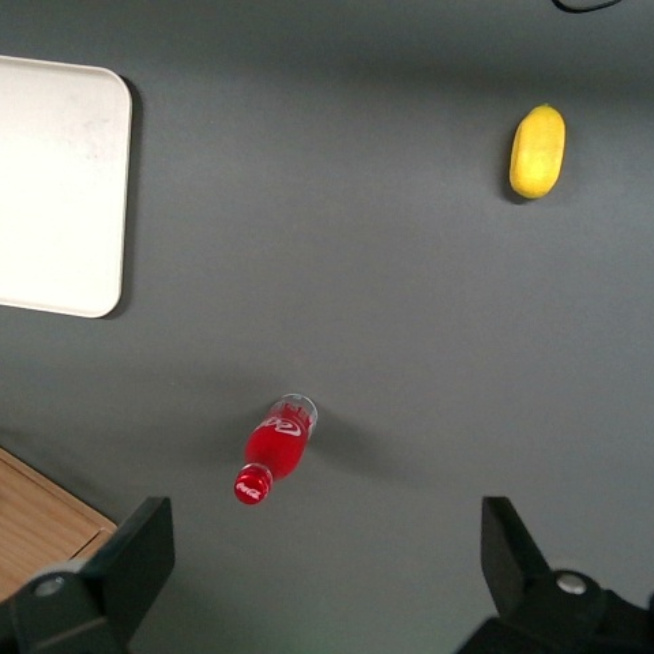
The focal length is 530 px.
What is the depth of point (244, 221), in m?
0.579
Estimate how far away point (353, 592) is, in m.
0.646
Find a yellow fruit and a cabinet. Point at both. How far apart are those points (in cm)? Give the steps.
Yellow fruit: pixel (536, 149), depth ≈ 50.2 cm
Cabinet: pixel (7, 538), depth ≈ 53.8 cm
Offset in the image plane ≈ 66.1 cm
Depth offset = 53.8 - 50.2 = 3.6 cm
Straight-line distance = √(offset in the image plane² + depth offset²) = √(66.1² + 3.6²) = 66.2 cm
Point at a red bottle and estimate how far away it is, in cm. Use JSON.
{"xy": [277, 446], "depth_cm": 47.7}
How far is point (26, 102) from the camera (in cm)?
57.1
